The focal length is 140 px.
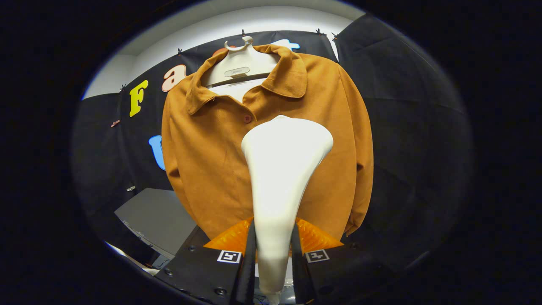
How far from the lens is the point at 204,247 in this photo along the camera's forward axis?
0.201 ft

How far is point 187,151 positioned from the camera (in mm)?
236

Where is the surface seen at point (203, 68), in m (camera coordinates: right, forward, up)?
(-0.127, 0.191, 0.183)

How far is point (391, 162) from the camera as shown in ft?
1.591

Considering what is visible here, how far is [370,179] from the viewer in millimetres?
219

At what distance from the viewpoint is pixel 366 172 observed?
0.211 meters

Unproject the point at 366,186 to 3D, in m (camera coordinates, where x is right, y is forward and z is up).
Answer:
(0.190, 0.221, -0.075)

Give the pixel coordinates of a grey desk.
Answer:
[156, 216]

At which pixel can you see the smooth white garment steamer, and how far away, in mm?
(282, 169), 118 mm

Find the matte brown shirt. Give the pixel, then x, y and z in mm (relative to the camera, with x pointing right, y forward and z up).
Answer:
(212,156), at (-105, 233, -8)

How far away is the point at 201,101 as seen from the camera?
0.644 feet

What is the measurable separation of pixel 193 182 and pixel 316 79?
1.039 feet

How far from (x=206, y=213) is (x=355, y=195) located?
0.323 meters

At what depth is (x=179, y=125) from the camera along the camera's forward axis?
227mm

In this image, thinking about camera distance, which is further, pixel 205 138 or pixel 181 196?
pixel 181 196

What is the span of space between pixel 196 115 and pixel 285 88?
0.164 metres

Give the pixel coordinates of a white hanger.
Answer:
(239,63)

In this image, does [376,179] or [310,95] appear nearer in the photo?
[310,95]

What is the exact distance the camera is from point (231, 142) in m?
0.223

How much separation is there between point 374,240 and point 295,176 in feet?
2.740
